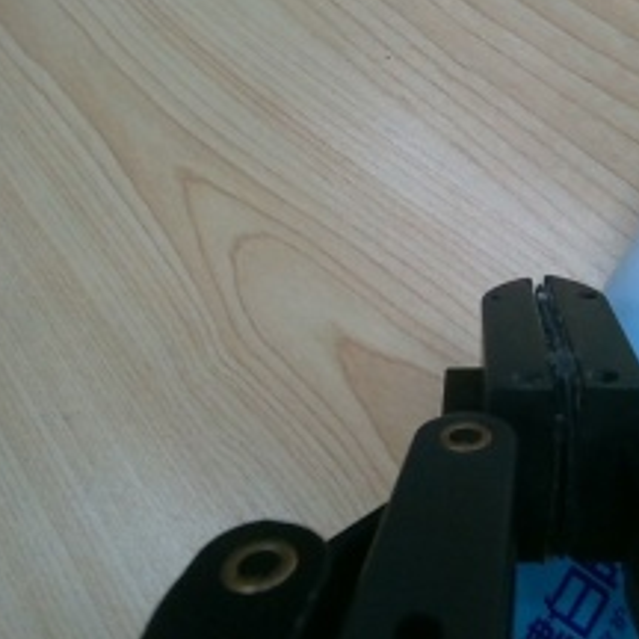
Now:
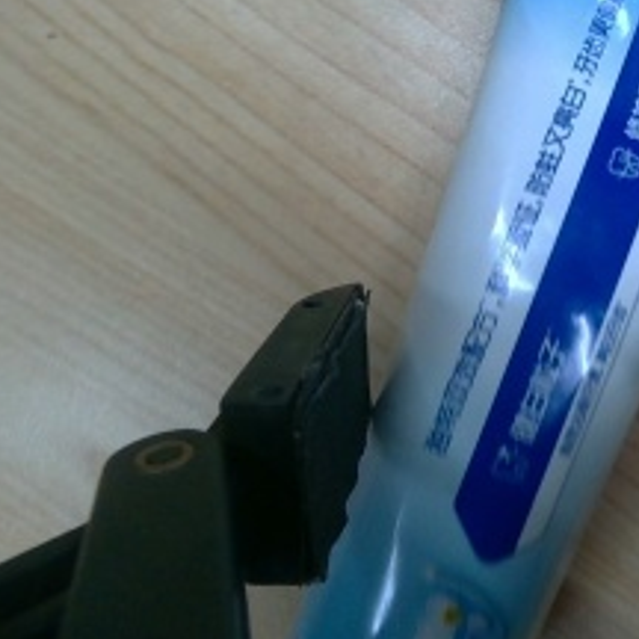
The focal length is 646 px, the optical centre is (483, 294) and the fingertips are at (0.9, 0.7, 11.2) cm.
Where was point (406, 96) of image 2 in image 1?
out of view
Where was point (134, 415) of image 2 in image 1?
[386, 313]
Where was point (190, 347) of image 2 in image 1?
[447, 265]
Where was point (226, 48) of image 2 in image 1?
[512, 68]
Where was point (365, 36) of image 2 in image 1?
[619, 65]
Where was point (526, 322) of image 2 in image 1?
out of view
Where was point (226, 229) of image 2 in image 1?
[491, 182]
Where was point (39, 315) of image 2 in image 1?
[332, 232]
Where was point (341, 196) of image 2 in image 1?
[587, 166]
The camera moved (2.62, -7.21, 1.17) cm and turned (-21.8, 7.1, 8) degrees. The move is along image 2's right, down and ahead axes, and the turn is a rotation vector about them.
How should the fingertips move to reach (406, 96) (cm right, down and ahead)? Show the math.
Match in image 1: out of view, so can't triangulate
Depth ≈ 12.4 cm
Right of the camera = (x - centre x) * depth / focal length = (406 - 483) * 12.4 / 646 = -1.5 cm
Down from the camera = (y - centre y) * depth / focal length = (96 - 294) * 12.4 / 646 = -3.8 cm
Offset = (right, down, depth) - fingertips = (-1.5, -3.8, 12.4) - (0.9, 0.7, 11.2) = (-2.4, -4.5, 1.2) cm
Between the fingers? no
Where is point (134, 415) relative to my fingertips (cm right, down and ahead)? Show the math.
Match in image 1: (386, 313)
Lens distortion: small
Corrected for the turn = (386, 313) rotated by (21.8, -7.1, -8) degrees = (278, 76)
Shift in y = 76 - 415 = -339 px
Pixels from centre = 76 - 294 = -218 px
Depth = (focal length * move down - pixels from centre * move ahead) / shift = (646 * (-7.21) - (-218) * 1.17) / (-339) = (-4657.66 - (-255.06)) / (-339) = -4402.6 / (-339) = 13.0 cm
Right of the camera = (x - centre x) * depth / focal length = (134 - 483) * 13.0 / 646 = -7.0 cm
Down from the camera = (y - centre y) * depth / focal length = (415 - 294) * 13.0 / 646 = 2.4 cm
Offset = (right, down, depth) - fingertips = (-7.0, 2.4, 13.0) - (0.9, 0.7, 11.2) = (-7.9, 1.7, 1.8) cm
Between the fingers? no
